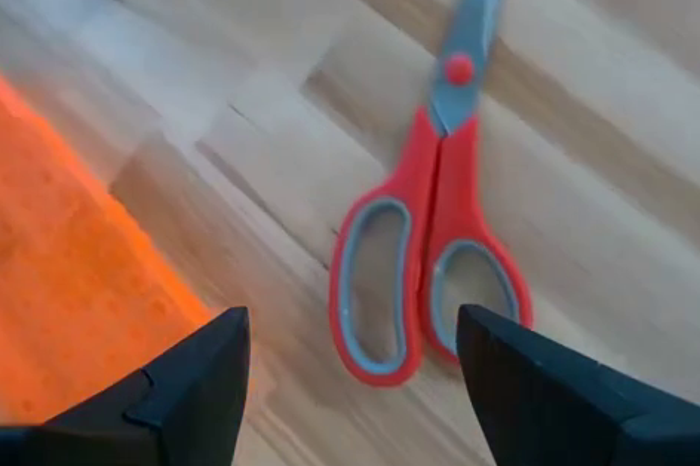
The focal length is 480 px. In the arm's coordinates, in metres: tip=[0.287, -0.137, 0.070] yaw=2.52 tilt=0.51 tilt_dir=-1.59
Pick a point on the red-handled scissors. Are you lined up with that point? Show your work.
Red-handled scissors: at (432, 257)
Going straight down, the gripper lands at: (402, 305)
Offset right in the picture ≈ 0.011 m
Offset up in the picture ≈ 0.018 m
Picture right, in the arm's axes = (cos(yaw), sin(yaw)) = (cos(2.52), sin(2.52)) = (-0.813, 0.582)
Picture up, in the arm's axes = (-sin(yaw), cos(yaw)) = (-0.582, -0.813)
Move = offset right * picture right + offset up * picture up = 0.011 * (-0.813, 0.582) + 0.018 * (-0.582, -0.813) = (-0.019, -0.008) m
New position = tip + move = (0.287, -0.137) + (-0.019, -0.008) = (0.268, -0.145) m
Length of the move = sqrt((-0.019)^2 + (-0.008)^2) = 0.021 m
Lined up (within 0.02 m)? 0.021 >= 0.02, so no
